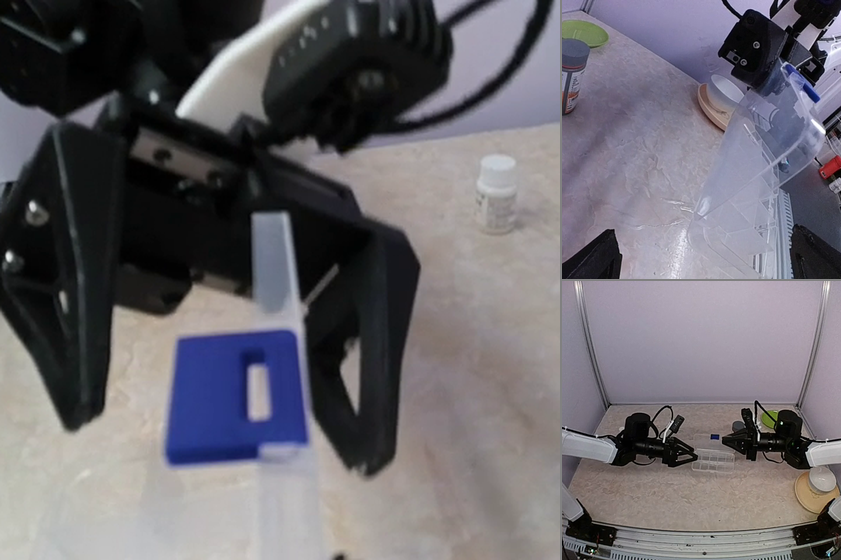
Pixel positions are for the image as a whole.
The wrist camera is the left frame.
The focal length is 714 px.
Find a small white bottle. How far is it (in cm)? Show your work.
Pixel: (496, 193)
Opposite edges: (496, 154), (496, 233)
Size in the image = 233 − 154 = 79 px
True size ≈ 6.5 cm
Depth = focal length × true size ÷ size in the image = 714 × 6.5 ÷ 79 = 58.7 cm
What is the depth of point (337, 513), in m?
0.360
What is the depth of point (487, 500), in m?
0.357
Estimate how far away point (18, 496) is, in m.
0.379
